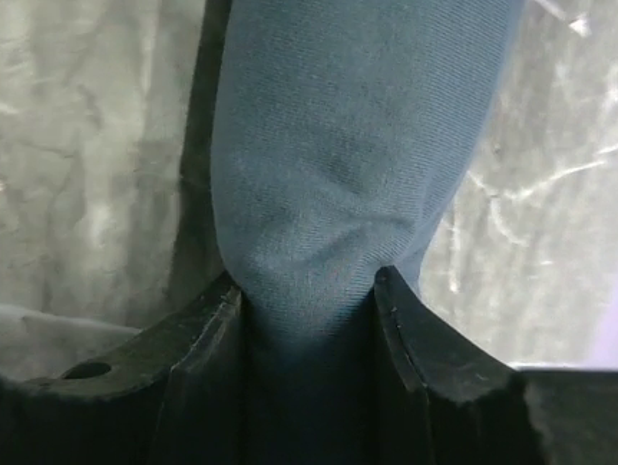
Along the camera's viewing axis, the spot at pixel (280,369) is 5.0 in out.
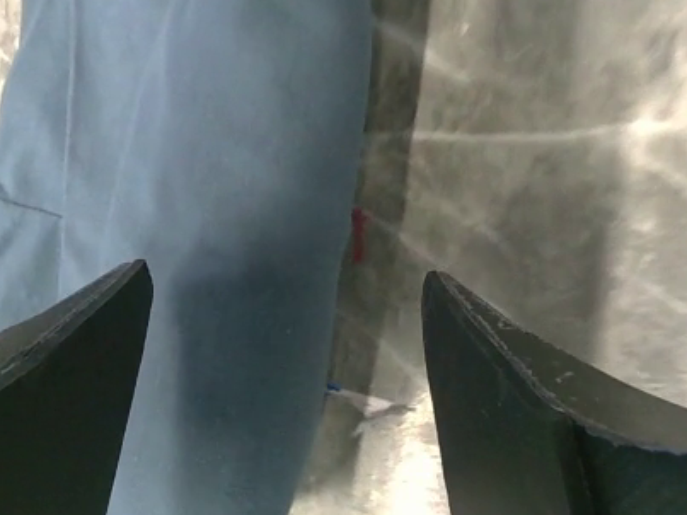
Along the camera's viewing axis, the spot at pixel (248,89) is 6.2 in out.
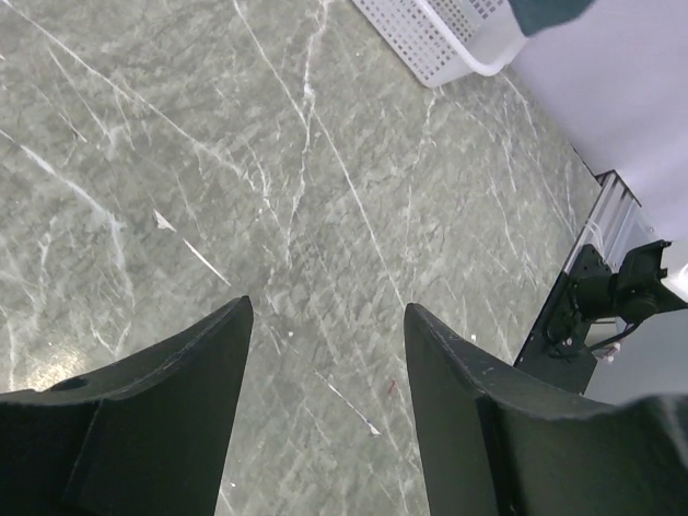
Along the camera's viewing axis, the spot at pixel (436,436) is 3.9 in out.
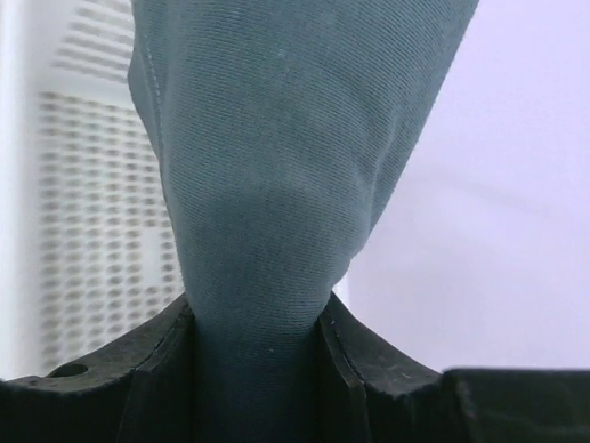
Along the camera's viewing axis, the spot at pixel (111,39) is 12.7 in out.
